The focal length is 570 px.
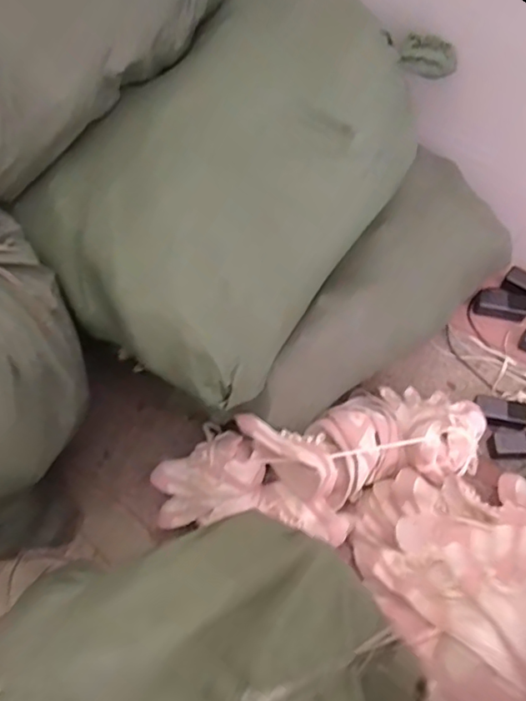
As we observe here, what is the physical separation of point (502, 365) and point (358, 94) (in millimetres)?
781

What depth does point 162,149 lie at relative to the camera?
104.1 cm

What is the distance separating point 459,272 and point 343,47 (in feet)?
1.711

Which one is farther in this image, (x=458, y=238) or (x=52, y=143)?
(x=458, y=238)

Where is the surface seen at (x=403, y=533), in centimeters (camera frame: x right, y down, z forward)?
(28.6, 37.3, 114.6)

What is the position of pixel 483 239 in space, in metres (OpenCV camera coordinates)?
(0.488, -0.245, 1.264)

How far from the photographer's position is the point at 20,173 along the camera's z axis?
3.408 feet

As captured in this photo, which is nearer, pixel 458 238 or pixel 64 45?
pixel 64 45

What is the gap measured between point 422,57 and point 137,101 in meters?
0.626

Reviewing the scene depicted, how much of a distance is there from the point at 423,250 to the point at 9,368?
85.2 centimetres

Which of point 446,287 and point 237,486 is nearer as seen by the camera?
point 237,486

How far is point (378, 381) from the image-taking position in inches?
55.61

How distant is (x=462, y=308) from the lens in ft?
5.054

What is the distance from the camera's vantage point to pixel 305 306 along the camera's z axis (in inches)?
45.48

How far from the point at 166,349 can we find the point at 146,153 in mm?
349

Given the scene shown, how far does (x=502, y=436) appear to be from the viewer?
133.6 centimetres

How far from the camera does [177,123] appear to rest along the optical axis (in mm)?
1057

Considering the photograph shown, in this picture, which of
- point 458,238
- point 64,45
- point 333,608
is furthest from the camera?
point 458,238

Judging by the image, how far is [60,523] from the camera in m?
1.239

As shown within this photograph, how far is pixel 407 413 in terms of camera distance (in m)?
1.256

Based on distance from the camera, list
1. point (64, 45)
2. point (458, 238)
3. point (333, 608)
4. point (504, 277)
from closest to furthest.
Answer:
point (333, 608)
point (64, 45)
point (458, 238)
point (504, 277)

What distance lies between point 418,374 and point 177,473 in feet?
2.137

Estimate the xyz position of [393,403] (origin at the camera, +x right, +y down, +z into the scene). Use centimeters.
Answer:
(29.8, 12.1, 129.9)
